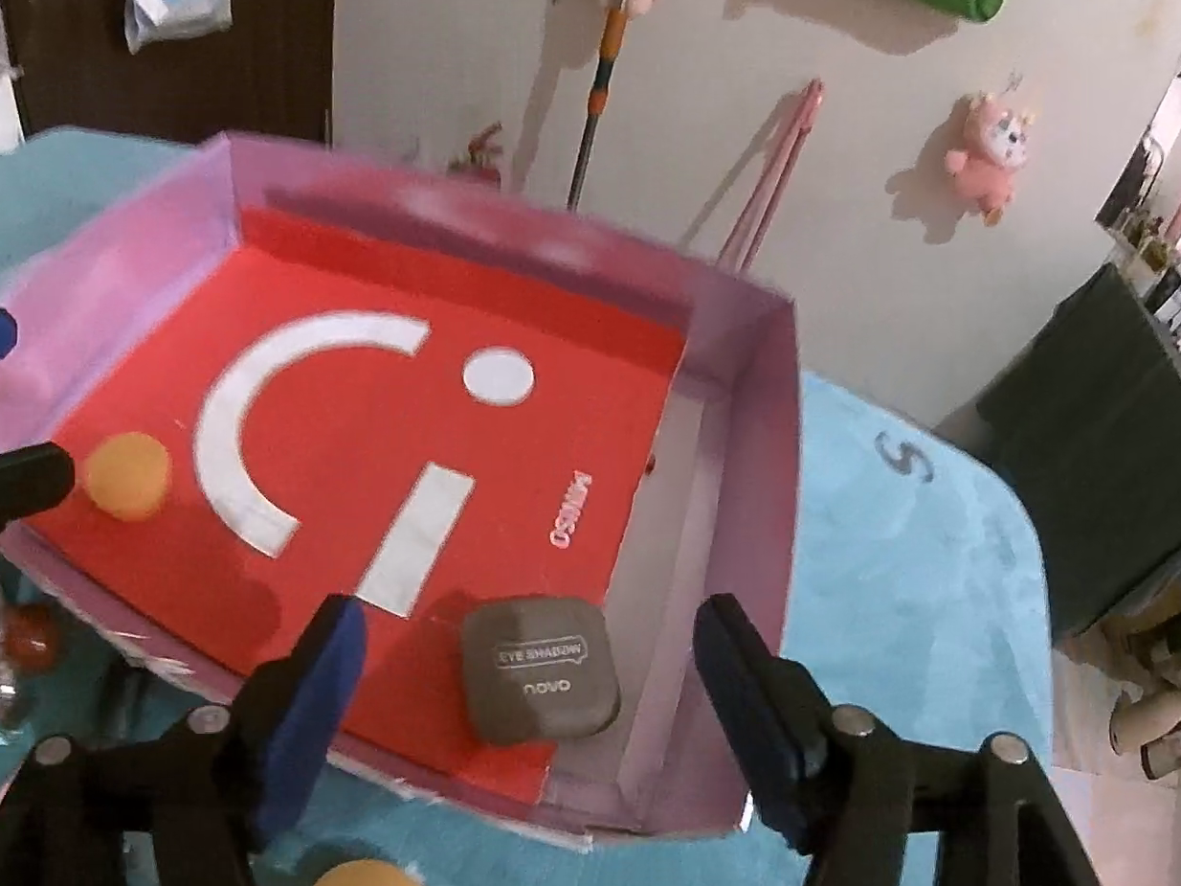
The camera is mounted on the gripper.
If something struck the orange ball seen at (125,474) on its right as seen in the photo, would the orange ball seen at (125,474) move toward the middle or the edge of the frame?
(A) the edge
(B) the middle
(A) the edge
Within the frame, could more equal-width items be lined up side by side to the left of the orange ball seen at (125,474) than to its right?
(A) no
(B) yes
(A) no
